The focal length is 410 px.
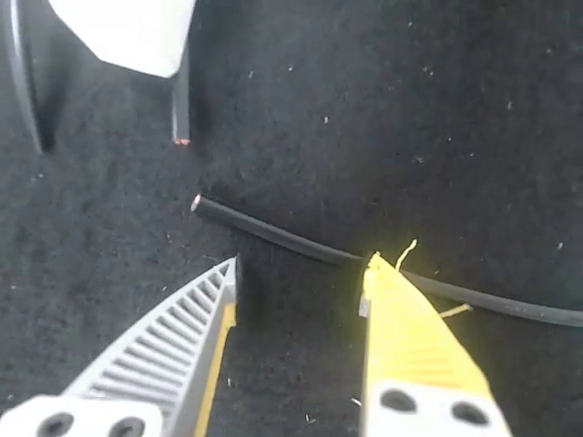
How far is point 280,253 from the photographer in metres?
0.128

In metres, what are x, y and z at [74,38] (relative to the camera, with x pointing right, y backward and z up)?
(-0.058, -0.117, 0.049)

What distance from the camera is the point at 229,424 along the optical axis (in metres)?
0.132

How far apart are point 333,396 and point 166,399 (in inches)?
2.88

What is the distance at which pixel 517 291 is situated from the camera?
0.443 feet

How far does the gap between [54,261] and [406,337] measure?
0.100 m

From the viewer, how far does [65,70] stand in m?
0.118

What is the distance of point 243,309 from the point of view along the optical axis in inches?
5.08

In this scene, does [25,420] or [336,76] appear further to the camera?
[336,76]

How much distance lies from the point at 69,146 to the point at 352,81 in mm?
85

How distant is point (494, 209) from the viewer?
132mm

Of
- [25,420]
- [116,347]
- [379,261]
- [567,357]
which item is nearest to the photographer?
[25,420]

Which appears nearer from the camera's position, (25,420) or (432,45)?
(25,420)

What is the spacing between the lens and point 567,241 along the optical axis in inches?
5.31

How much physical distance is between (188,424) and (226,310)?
0.032m

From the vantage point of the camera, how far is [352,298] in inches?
5.16

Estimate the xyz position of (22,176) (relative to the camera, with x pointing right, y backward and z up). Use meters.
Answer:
(-0.074, -0.119, 0.010)

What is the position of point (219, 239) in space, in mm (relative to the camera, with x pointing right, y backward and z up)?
(-19, -126, -8)

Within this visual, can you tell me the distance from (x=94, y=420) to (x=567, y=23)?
0.164 meters

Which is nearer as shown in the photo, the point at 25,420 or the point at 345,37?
the point at 25,420

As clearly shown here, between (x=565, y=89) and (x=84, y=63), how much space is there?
0.146m

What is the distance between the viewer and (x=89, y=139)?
0.393 feet

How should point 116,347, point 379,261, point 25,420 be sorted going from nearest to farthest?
point 25,420
point 116,347
point 379,261
